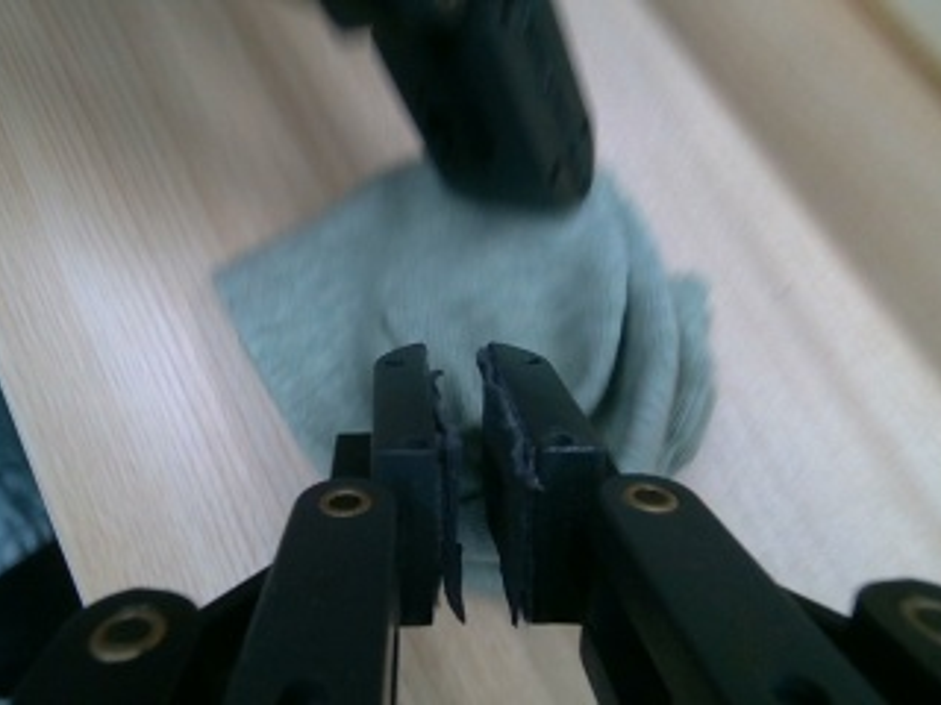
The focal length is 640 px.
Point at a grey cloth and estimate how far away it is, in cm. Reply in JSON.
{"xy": [448, 271], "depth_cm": 10.5}
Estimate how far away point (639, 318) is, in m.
0.107
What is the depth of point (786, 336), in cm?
12.8
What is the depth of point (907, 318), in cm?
12.7
